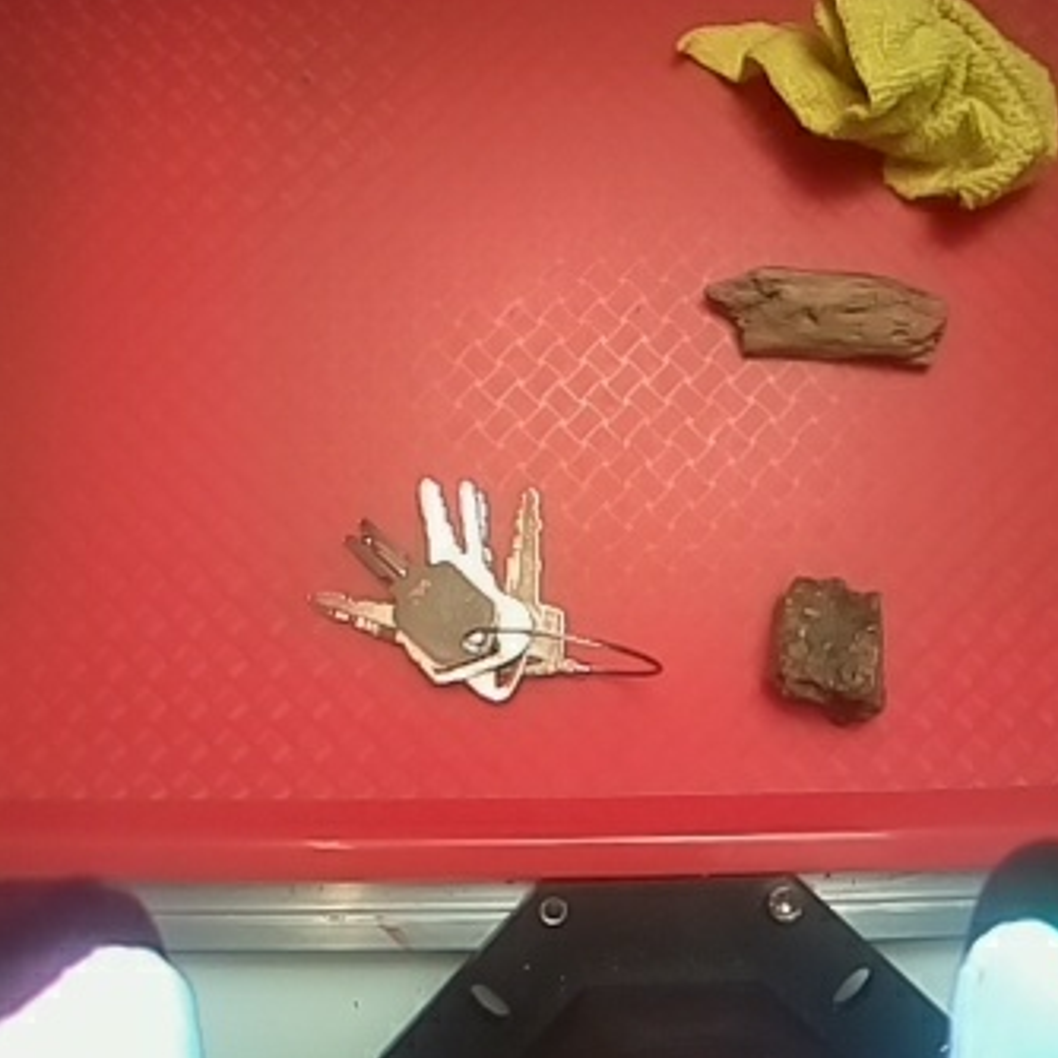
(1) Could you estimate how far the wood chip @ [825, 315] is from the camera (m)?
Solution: 0.30 m
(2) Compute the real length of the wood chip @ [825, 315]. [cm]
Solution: 7 cm
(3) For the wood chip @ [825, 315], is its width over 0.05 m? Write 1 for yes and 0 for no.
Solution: 0
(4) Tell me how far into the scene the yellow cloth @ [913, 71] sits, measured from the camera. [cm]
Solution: 27 cm
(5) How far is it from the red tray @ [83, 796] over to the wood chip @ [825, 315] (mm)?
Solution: 249 mm
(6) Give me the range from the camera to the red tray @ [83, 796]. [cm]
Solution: 29 cm
